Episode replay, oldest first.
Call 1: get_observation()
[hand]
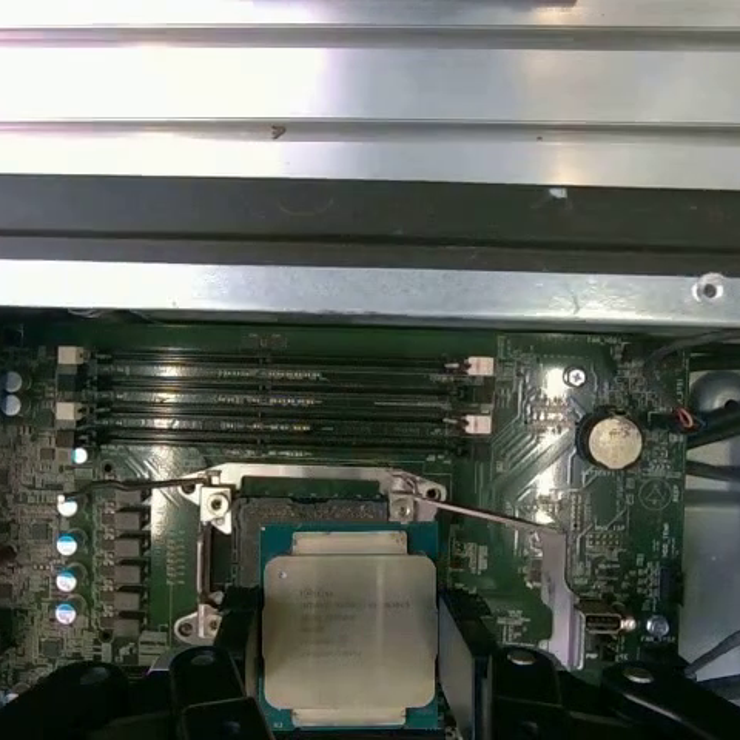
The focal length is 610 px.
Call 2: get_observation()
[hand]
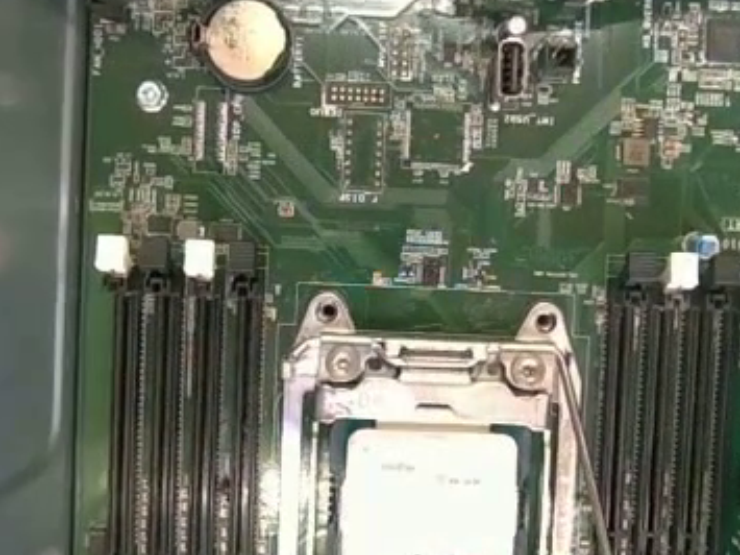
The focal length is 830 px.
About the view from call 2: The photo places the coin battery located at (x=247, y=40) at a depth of 20.5cm.
